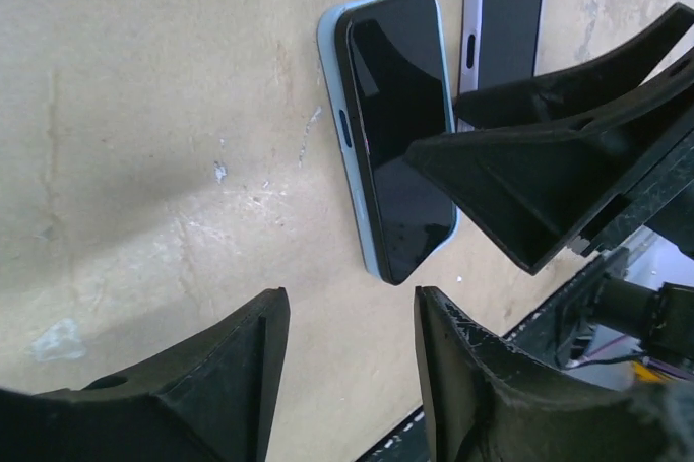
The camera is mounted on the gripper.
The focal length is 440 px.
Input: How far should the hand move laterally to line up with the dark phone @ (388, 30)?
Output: 0.6 inches to the right
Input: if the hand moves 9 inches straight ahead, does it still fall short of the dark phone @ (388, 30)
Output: Nope
